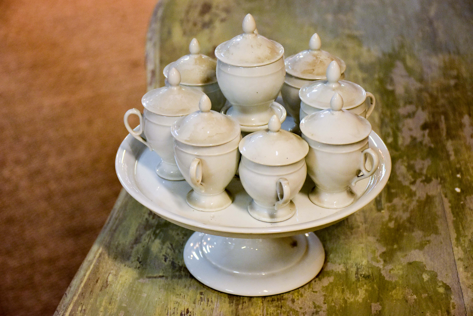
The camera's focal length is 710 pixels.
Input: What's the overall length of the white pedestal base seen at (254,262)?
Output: Physically, the white pedestal base seen at (254,262) is about 151 mm in length.
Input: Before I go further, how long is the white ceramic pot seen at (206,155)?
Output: Tip to tip, the white ceramic pot seen at (206,155) measures about 110 mm.
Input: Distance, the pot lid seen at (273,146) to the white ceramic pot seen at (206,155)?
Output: The vector from the pot lid seen at (273,146) to the white ceramic pot seen at (206,155) has a length of 63 mm.
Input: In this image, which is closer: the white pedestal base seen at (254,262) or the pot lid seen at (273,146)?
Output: Depth-wise, of the white pedestal base seen at (254,262) and the pot lid seen at (273,146), the nearer is the pot lid.
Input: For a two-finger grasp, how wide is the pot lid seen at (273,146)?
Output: The width across the pot lid seen at (273,146) works out to 64 mm.
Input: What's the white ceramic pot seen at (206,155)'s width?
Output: The span of the white ceramic pot seen at (206,155) from edge to edge is 60 mm.
